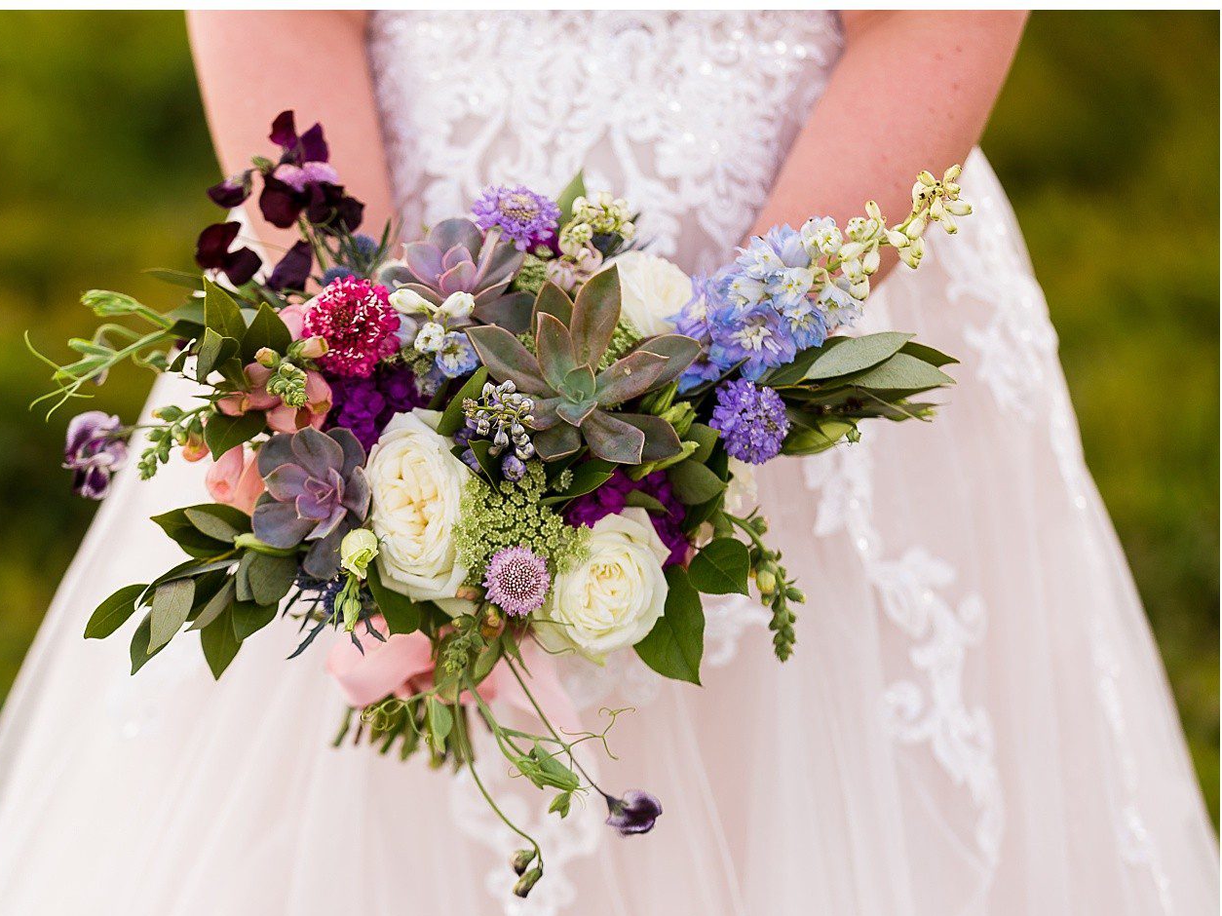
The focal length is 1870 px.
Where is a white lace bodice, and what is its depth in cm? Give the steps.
Location: (601, 111)
Edges: (378, 102), (808, 111)
Size in pixels = √((808 − 378)² + (111 − 102)²) = 430 px
Physical size ≈ 26.0 cm
Depth = focal length × physical size ÷ size in pixels = 1870 × 26.0 ÷ 430 = 113.1 cm
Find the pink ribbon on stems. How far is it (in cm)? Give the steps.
Location: (417, 665)
Edges: (326, 659), (569, 697)
Size in pixels = √((569 − 326)² + (697 − 659)²) = 246 px
Physical size ≈ 13.4 cm
Depth = focal length × physical size ÷ size in pixels = 1870 × 13.4 ÷ 246 = 101.9 cm
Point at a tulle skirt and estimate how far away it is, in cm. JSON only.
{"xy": [767, 770], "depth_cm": 115.3}
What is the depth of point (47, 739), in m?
1.275
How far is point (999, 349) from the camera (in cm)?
120.5
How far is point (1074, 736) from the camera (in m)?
1.219
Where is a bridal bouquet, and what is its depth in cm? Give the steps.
Location: (483, 449)
Edges: (81, 493), (943, 383)
Size in pixels = √((943 − 81)² + (493 − 383)²) = 869 px
Physical size ≈ 43.7 cm
Depth = focal length × physical size ÷ size in pixels = 1870 × 43.7 ÷ 869 = 94.0 cm
